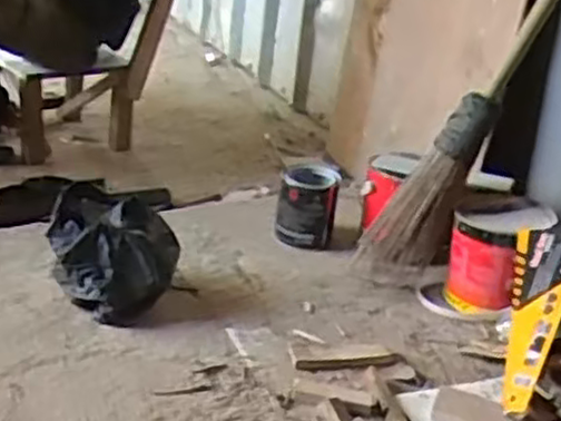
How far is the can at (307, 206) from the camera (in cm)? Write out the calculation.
Edge pixels: (314, 162), (299, 249)
Physical span ≈ 16.3 cm
Span in pixels = √((314 − 299)² + (249 − 162)²) = 88 px
Focal length ≈ 820 px
Depth = focal length × physical span / span in pixels = 820 × 16.3 / 88 = 151.9 cm
